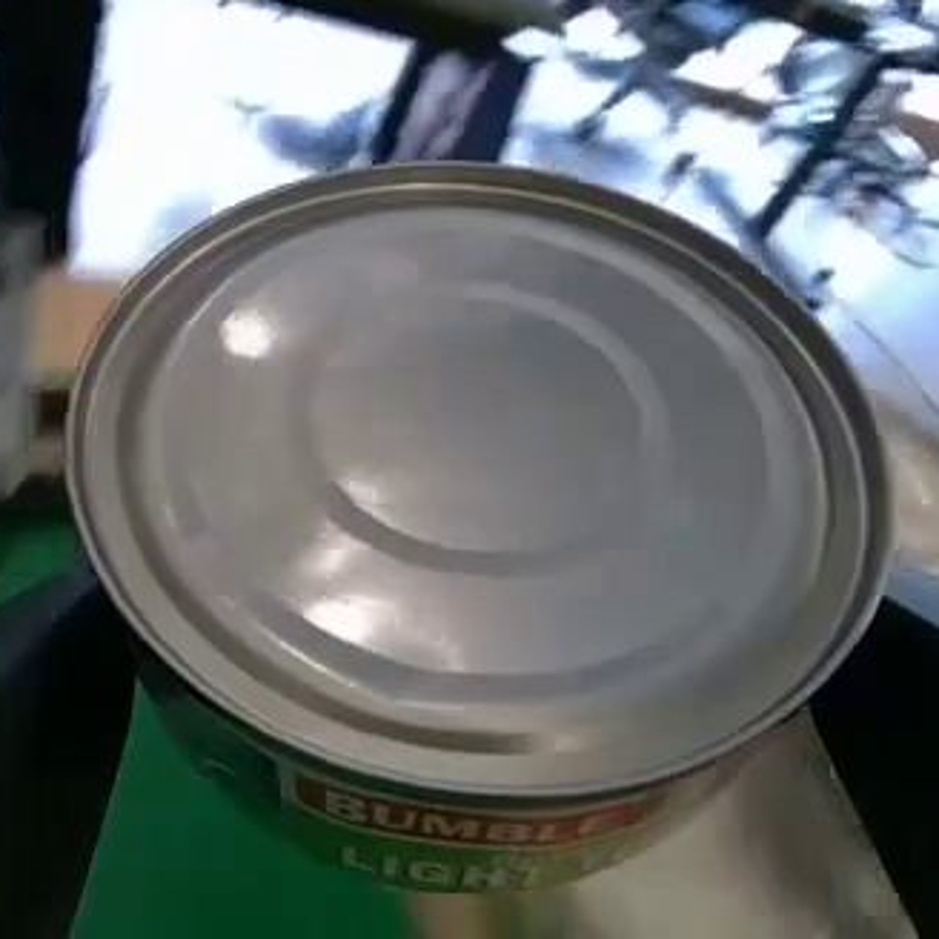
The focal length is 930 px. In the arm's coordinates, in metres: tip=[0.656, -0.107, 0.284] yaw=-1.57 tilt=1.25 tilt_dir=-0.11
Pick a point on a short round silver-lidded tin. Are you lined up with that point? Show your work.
Short round silver-lidded tin: pixel (473, 525)
Going straight down, the gripper lands at: (481, 581)
Offset right in the picture: about -0.009 m
Offset up in the picture: about -0.011 m, after correcting for the viewing angle (in raw pixels, the point is above the landing spot)
Picture right, in the arm's axes = (cos(yaw), sin(yaw)) = (cos(-1.57), sin(-1.57)) = (0.001, -1.000)
Picture up, in the arm's axes = (-sin(yaw), cos(yaw)) = (1.000, 0.001)
Move = offset right * picture right + offset up * picture up = -0.009 * (0.001, -1.000) + (-0.011) * (1.000, 0.001) = (-0.011, 0.009) m
Goal = tip + move = (0.656, -0.107) + (-0.011, 0.009) = (0.645, -0.098) m
Length of the move = sqrt((-0.011)^2 + 0.009^2) = 0.014 m
Lined up (within 0.02 m)? 0.014 < 0.02, so yes
